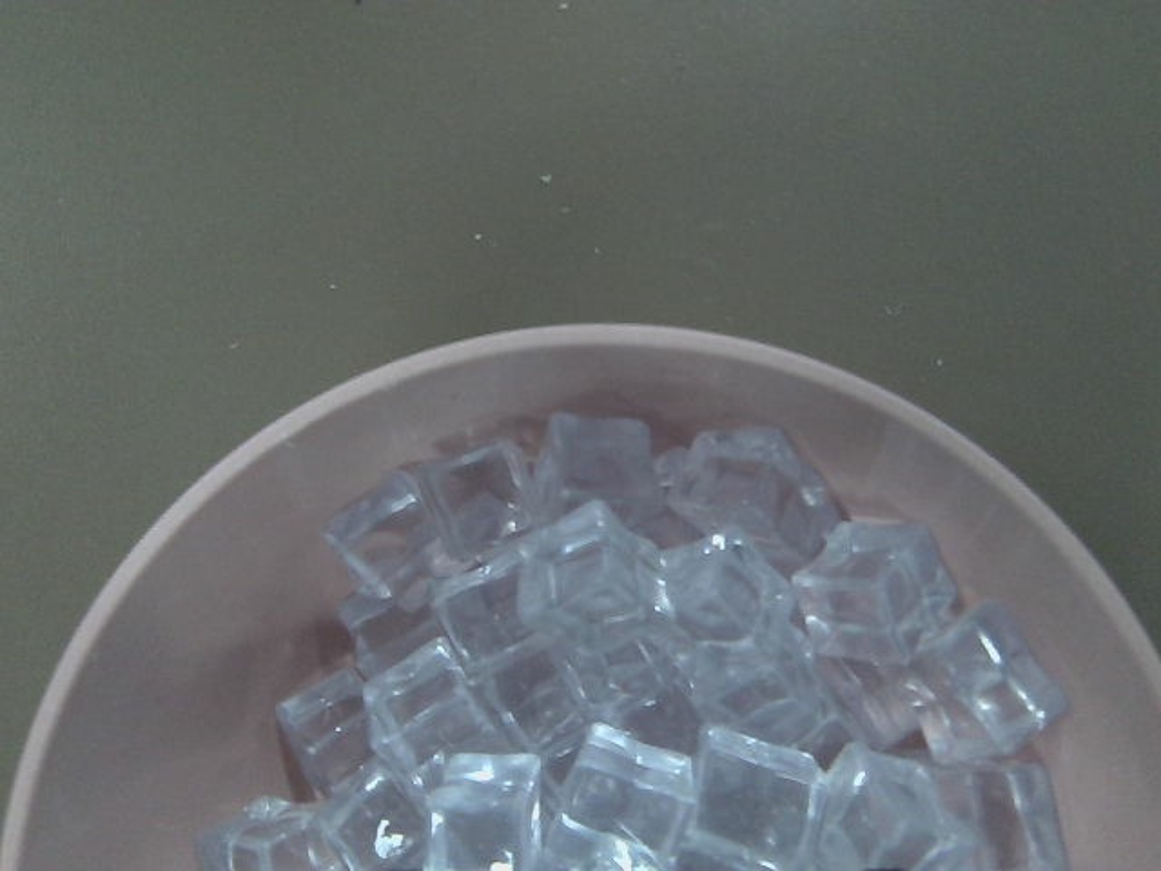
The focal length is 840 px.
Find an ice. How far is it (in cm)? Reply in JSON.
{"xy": [485, 802], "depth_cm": 16.6}
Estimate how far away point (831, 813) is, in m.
0.166
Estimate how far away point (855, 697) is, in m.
0.179
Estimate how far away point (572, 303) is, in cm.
23.9
